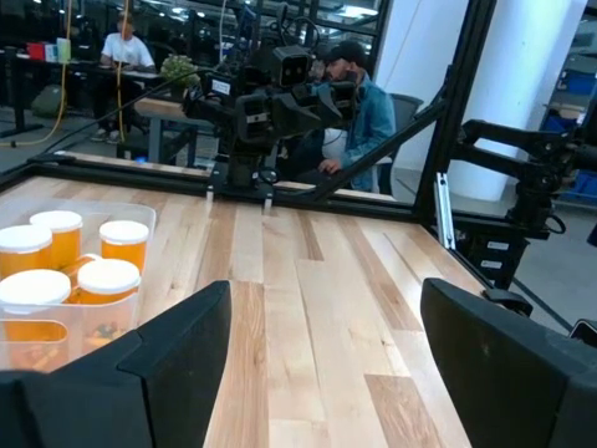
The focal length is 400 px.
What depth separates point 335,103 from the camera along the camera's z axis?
59.5 centimetres

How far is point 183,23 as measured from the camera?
10.502ft

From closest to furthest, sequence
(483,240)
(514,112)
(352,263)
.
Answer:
(352,263)
(483,240)
(514,112)

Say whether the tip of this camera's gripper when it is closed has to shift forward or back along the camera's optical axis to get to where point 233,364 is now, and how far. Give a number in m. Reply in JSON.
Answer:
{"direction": "forward", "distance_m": 0.240}

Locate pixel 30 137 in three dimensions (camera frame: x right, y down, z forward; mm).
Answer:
(-2286, -736, 3383)

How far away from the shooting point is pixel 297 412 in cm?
31.1

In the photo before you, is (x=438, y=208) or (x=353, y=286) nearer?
(x=353, y=286)

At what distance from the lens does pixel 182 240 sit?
0.559m

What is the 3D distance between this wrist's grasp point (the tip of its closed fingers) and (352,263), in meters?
0.481

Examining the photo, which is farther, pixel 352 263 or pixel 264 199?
pixel 264 199

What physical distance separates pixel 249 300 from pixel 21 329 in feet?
0.757

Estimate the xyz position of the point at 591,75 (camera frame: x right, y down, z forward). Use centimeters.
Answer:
(249.5, -126.6, 343.7)

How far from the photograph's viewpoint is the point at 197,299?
0.091 meters

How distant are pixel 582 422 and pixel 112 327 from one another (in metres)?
0.281

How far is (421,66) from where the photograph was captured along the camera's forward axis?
11.562 ft

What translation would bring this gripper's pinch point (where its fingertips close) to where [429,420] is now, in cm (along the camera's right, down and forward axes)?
(9.8, 14.0, 21.7)

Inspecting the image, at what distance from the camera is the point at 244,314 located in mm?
421

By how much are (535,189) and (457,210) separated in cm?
14.9

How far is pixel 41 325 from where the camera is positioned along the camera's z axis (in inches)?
10.07

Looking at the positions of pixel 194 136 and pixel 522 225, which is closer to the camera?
pixel 522 225

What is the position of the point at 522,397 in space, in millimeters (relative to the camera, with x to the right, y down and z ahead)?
(37, 28, 66)

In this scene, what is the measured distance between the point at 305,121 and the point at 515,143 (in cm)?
45.4

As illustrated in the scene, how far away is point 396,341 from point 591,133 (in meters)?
0.572

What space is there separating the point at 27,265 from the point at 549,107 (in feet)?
12.680

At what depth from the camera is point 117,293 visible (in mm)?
286

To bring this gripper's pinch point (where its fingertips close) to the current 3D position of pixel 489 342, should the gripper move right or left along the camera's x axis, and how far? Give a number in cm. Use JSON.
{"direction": "right", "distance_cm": 2.7}

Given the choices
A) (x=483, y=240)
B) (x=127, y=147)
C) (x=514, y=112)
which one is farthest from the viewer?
(x=514, y=112)
